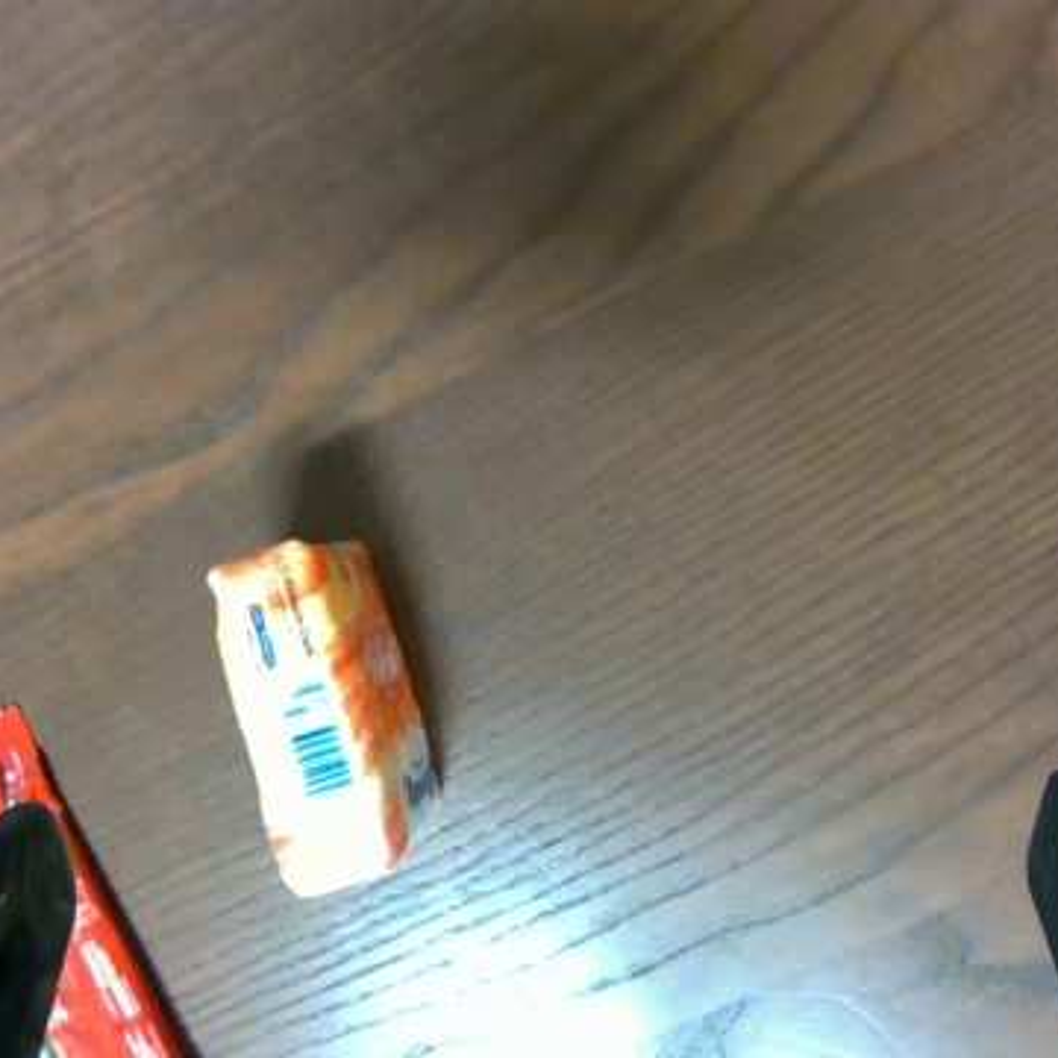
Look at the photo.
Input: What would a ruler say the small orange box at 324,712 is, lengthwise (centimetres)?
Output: Approximately 7.5 cm
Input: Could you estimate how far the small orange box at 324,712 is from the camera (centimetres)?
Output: Approximately 20.4 cm
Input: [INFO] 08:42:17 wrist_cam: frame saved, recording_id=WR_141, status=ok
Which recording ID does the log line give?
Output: The recording ID is WR_141.
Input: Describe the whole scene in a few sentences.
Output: A small orange and white package with a blue barcode lies on a dark brown wood-grain surface. Part of a shiny red item shows in the lower left corner, and dark gripper tips poke in at the left and right edges. A bright patch of light reflects off the surface near the bottom.
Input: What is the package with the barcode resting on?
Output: It is resting on a brown wood-grain surface.
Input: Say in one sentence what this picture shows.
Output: It shows a close view from above of a small orange and white package on a wood-grain surface, with part of a glossy red item at the lower left.
